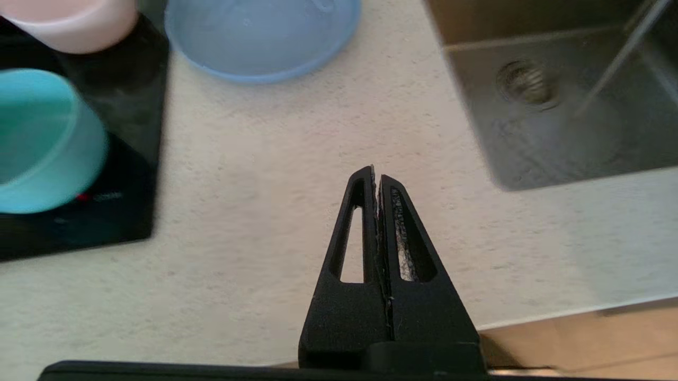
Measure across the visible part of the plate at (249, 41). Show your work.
True span ≈ 18.0 cm
Edge pixels: (170, 41), (348, 41)
Span in the image = 348 - 170 = 178 px
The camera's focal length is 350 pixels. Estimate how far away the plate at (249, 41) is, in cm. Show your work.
Depth = focal length × true span / span in the image = 350 × 18.0 / 178 = 35.4 cm
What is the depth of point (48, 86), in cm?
29.2
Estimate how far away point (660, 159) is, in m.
0.548
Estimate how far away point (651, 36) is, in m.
0.626
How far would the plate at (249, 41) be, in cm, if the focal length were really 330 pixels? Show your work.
Depth = focal length × true span / span in the image = 330 × 18.0 / 178 = 33.4 cm
